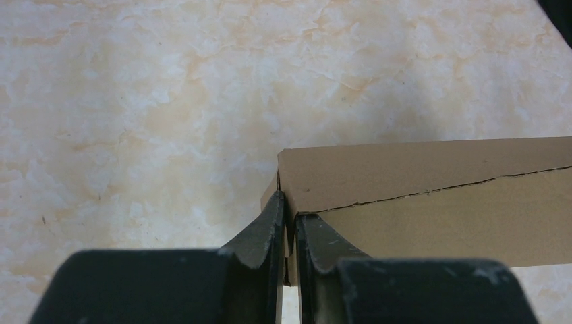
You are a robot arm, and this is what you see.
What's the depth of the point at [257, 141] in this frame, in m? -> 0.343 meters.
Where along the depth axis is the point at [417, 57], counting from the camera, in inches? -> 15.5 inches.
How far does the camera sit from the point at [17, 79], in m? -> 0.316 meters.
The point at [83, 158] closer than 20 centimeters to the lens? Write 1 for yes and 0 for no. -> 0
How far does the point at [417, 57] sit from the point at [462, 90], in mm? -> 76 millimeters.
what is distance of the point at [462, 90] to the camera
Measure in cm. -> 39.5 centimeters.
